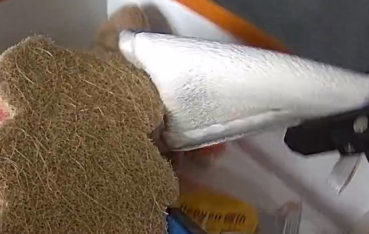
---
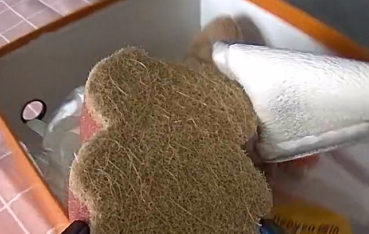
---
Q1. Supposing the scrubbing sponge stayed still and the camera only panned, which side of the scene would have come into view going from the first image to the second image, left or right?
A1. left

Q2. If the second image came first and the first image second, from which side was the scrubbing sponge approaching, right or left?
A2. right

